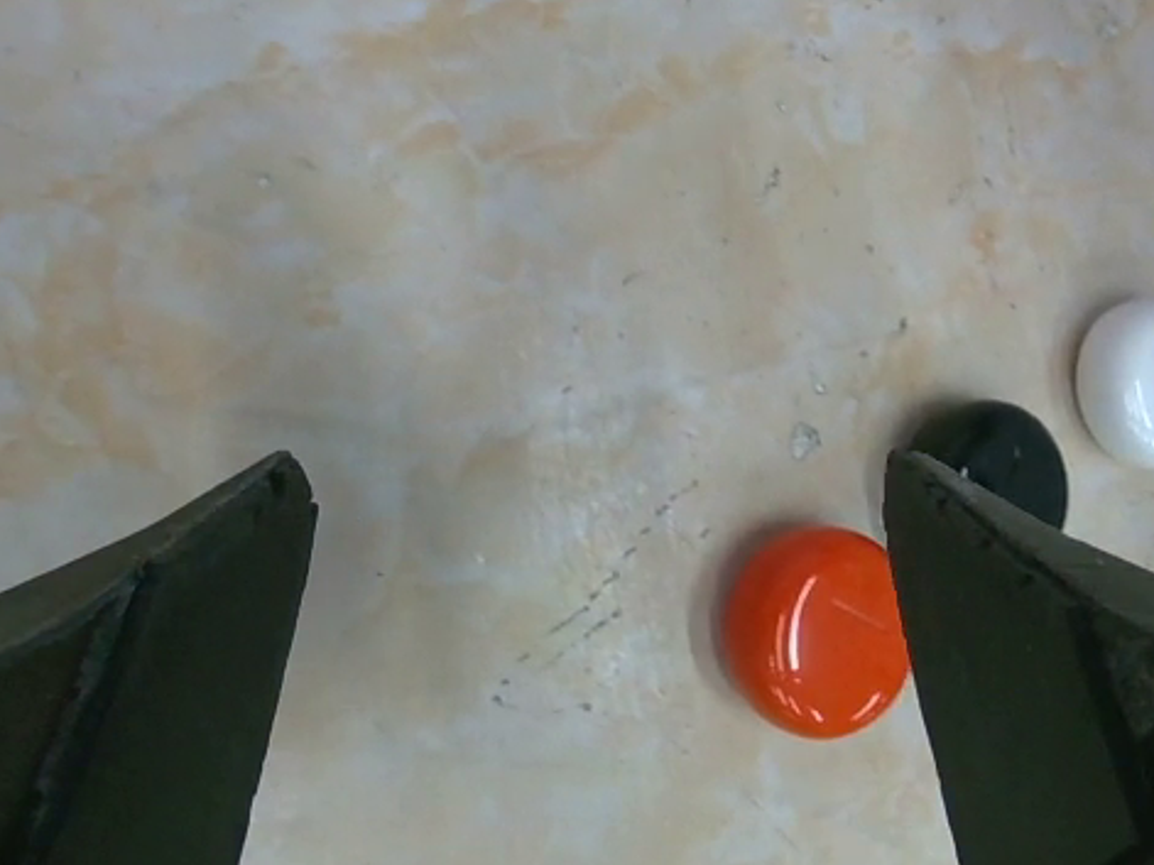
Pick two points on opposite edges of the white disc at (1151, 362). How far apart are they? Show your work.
Real size ≈ 4.7 cm
Edge pixels: (1151, 302), (1151, 466)
Apparent size = 466 - 302 = 164 px
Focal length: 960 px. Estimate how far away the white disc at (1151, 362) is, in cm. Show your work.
Distance = focal length * real size / apparent size = 960 * 4.7 / 164 = 27.5 cm
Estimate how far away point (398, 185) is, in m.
0.204
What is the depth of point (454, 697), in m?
0.203
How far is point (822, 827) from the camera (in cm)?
23.8
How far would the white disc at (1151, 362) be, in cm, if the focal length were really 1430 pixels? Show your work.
Distance = focal length * real size / apparent size = 1430 * 4.7 / 164 = 41.0 cm
